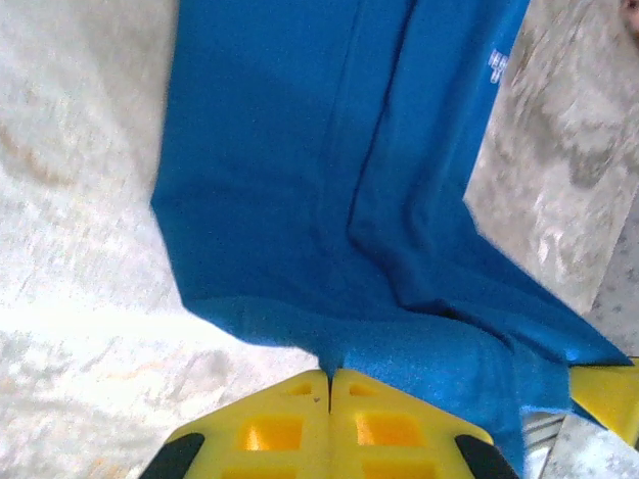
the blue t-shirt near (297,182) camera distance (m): 0.234
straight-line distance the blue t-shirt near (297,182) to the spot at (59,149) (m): 0.117
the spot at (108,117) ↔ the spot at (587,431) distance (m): 0.792
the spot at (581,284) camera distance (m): 0.548
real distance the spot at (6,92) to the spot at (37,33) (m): 0.025
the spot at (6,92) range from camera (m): 0.151
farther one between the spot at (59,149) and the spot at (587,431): spot at (587,431)
